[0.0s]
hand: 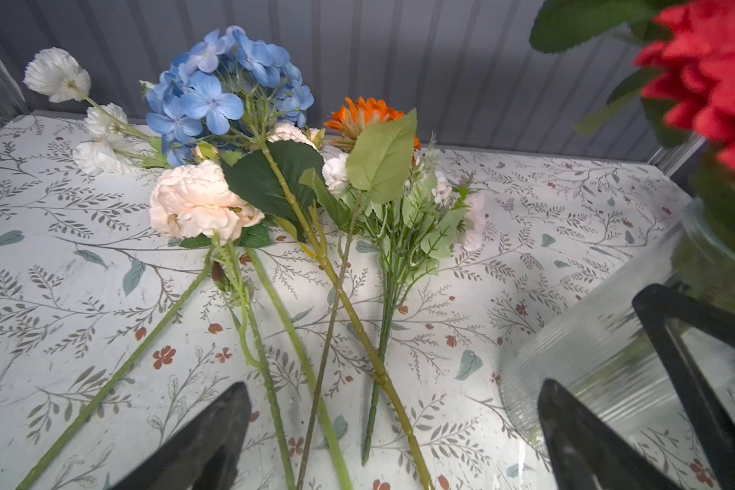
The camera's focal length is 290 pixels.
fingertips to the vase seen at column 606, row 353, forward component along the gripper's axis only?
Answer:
72 millimeters
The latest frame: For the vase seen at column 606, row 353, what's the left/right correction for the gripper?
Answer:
140 millimeters right
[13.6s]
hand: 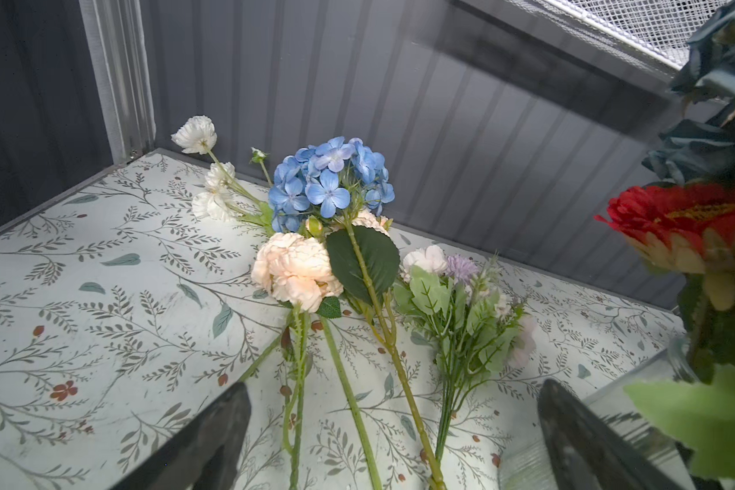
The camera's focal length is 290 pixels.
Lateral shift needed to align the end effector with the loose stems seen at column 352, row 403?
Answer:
38 millimeters left
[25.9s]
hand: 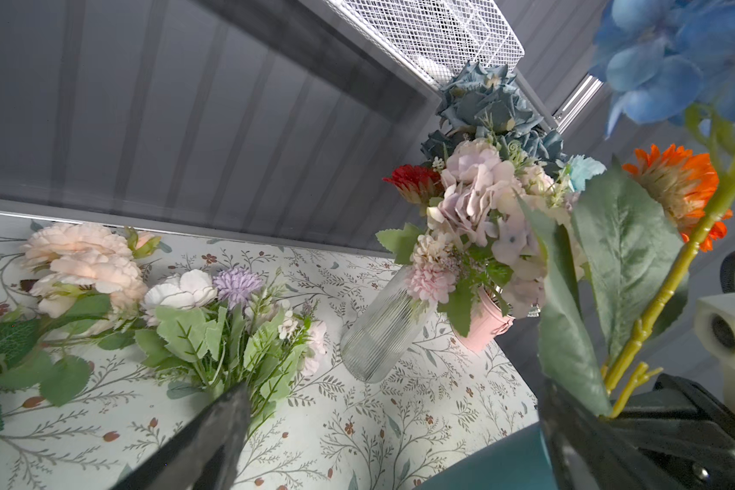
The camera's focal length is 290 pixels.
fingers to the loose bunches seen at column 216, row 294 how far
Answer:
261 millimeters
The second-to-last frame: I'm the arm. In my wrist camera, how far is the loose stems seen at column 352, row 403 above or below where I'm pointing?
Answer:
180 millimeters down
